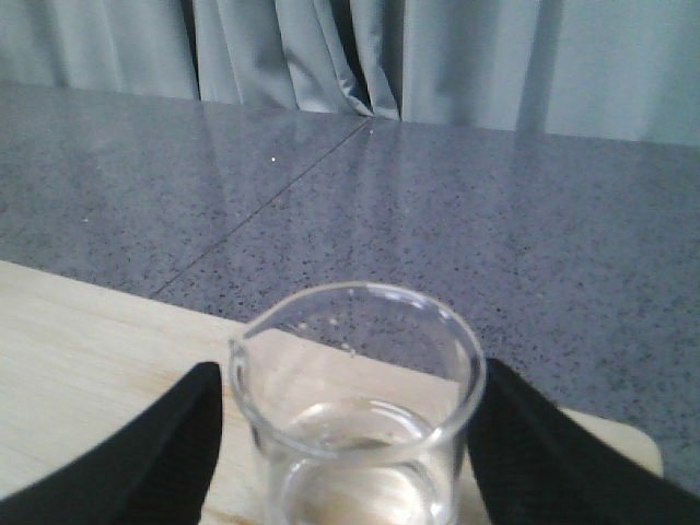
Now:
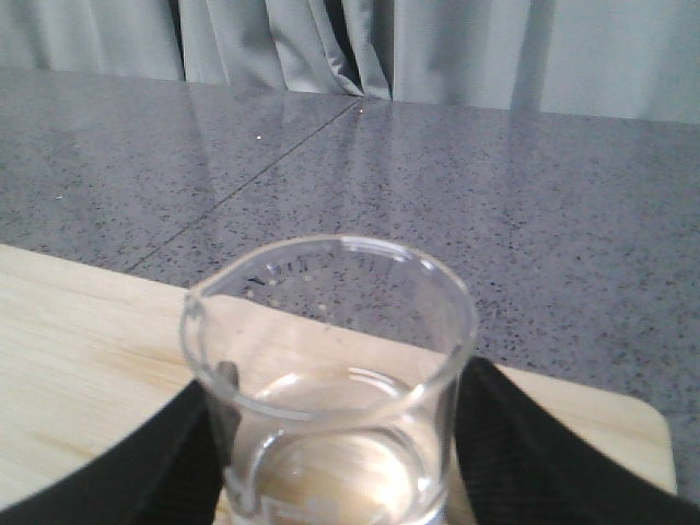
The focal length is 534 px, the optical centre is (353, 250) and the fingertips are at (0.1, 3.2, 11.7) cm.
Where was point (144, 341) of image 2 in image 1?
[176, 367]
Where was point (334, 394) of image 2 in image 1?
[356, 422]
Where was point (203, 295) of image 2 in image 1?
[245, 339]
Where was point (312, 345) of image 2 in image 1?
[337, 373]
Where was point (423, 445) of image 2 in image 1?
[437, 475]
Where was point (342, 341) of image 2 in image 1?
[364, 371]
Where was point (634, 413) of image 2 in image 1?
[630, 440]
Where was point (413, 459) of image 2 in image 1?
[427, 486]
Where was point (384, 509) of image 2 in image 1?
out of view
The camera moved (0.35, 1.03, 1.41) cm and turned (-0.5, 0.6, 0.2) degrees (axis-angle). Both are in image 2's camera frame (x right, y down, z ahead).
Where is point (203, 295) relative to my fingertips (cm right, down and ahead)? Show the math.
Same point in image 1: (245, 339)
Lens distortion: small
Without the rotation = (245, 339) rotated by (0.5, -0.6, -0.2) degrees = (240, 335)
Disparity in y = 335 − 295 = 40 px
Pixels from centre = 335 − 250 = 85 px
Depth = (focal length × move down − pixels from centre × move ahead) / disparity = (534 × 1.03 − 85 × 1.41) / 40 = (550.02 − 119.85) / 40 = 430.17 / 40 = 10.8 cm
Right of the camera = (x − centre x) × depth / focal length = (203 − 353) × 10.8 / 534 = -3.0 cm
Down from the camera = (y − centre y) × depth / focal length = (295 − 250) × 10.8 / 534 = 0.9 cm
From the fingertips = (right, down, depth) − fingertips = (-3.0, 0.9, 10.8) − (0.1, 3.2, 11.7) = (-3.1, -2.3, -0.9) cm
Is that point where the fingertips would close? no
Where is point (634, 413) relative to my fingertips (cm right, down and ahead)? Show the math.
Same point in image 1: (630, 440)
Lens distortion: small
Without the rotation = (630, 440) rotated by (0.5, -0.6, -0.2) degrees = (623, 433)
Disparity in y = 433 − 413 = 20 px
Pixels from centre = 433 − 250 = 183 px
Depth = (focal length × move down − pixels from centre × move ahead) / disparity = (534 × 1.03 − 183 × 1.41) / 20 = (550.02 − 258.03) / 20 = 291.99 / 20 = 14.6 cm
Right of the camera = (x − centre x) × depth / focal length = (634 − 353) × 14.6 / 534 = 7.7 cm
Down from the camera = (y − centre y) × depth / focal length = (413 − 250) × 14.6 / 534 = 4.5 cm
From the fingertips = (right, down, depth) − fingertips = (7.7, 4.5, 14.6) − (0.1, 3.2, 11.7) = (7.6, 1.3, 2.9) cm
Is that point where the fingertips would close? no
